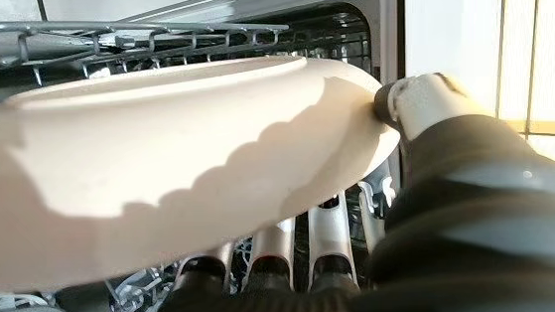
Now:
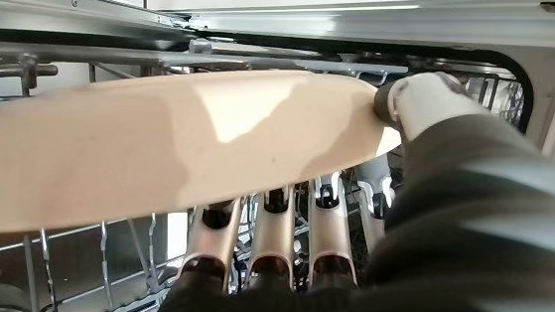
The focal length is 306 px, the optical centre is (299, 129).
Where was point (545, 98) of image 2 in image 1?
[375, 25]
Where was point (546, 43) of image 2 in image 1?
out of view
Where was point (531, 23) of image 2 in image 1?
out of view
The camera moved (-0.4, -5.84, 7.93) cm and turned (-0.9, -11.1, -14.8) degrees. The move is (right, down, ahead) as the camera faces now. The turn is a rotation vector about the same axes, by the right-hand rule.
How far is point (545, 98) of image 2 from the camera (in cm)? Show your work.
Same point in image 1: (375, 25)
Lens distortion: small
Corrected for the turn = (375, 25) rotated by (0.9, 11.1, 14.8) degrees = (470, 44)
Parallax in x = 470 - 545 = -75 px
Pixels from centre = 470 - 299 = 171 px
Depth = (focal length * move right - pixels from centre * move ahead) / parallax = (306 * (-0.4) - 171 * 7.93) / (-75) = (-122.4 - 1356.03) / (-75) = -1478.43 / (-75) = 19.7 cm
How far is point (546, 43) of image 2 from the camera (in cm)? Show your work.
Same point in image 1: out of view, so can't triangulate
Estimated depth ≈ 19.5 cm
